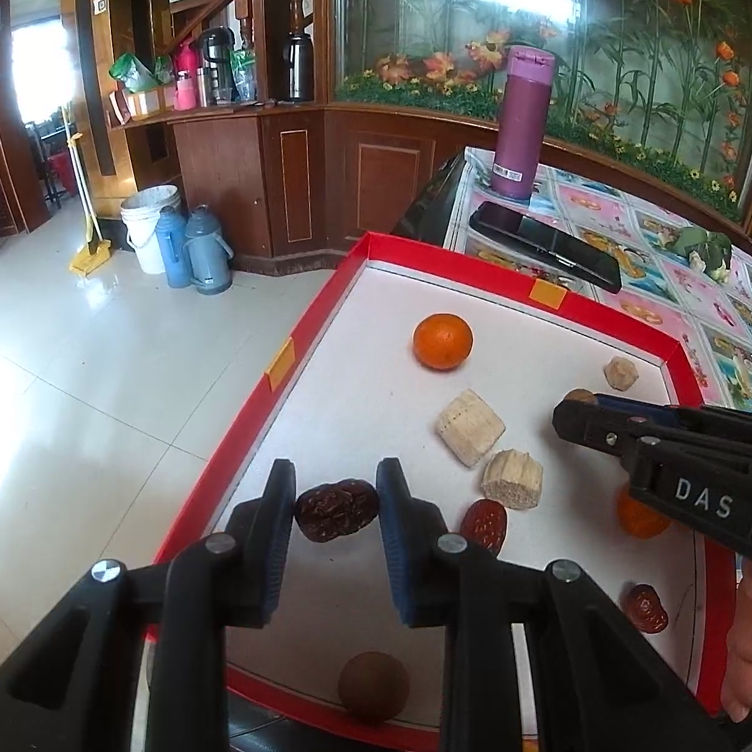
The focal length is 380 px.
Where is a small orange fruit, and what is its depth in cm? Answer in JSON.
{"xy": [441, 339], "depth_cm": 18.6}
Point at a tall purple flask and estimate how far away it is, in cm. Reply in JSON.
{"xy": [518, 168], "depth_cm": 41.1}
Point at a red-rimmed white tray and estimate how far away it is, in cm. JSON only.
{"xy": [344, 399], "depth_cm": 18.7}
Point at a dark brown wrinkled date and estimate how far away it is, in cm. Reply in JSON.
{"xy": [331, 511], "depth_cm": 11.0}
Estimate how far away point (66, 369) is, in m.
1.256
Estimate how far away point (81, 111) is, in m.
1.301
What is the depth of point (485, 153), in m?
0.547
